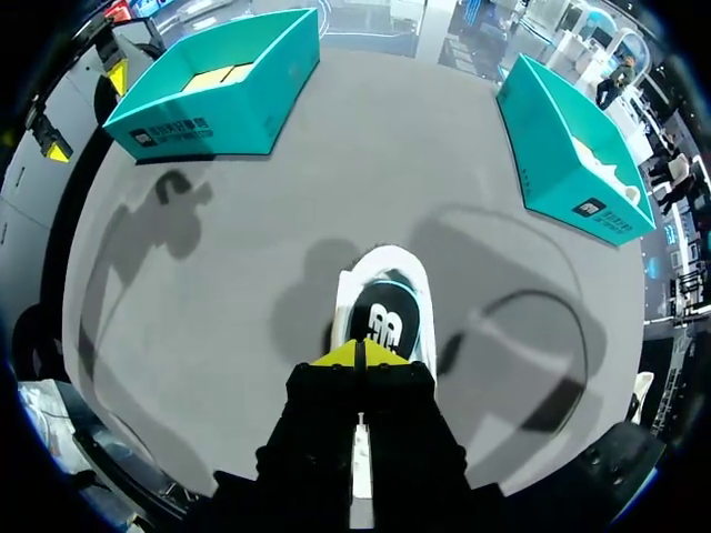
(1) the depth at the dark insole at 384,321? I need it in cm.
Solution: 19.2 cm.
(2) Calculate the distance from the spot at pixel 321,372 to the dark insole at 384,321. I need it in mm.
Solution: 120 mm.
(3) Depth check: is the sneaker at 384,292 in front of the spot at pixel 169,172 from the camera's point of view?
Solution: Yes.
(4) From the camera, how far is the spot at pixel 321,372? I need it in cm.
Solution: 7.8 cm.
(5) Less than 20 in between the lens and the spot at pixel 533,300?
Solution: Yes.
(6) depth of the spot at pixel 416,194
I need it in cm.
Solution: 30.3 cm.
